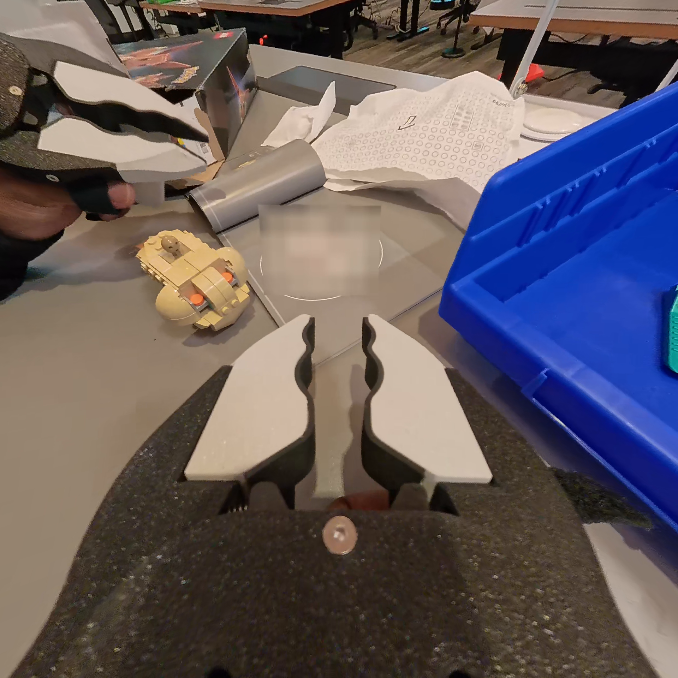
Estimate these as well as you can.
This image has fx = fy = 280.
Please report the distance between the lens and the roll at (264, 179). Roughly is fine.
27 centimeters
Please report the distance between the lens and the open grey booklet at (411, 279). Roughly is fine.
23 centimeters
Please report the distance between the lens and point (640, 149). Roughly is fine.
17 centimeters
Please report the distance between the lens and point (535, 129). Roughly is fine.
33 centimeters
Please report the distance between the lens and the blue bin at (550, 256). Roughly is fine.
20 centimeters
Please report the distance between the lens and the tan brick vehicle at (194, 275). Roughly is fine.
18 centimeters
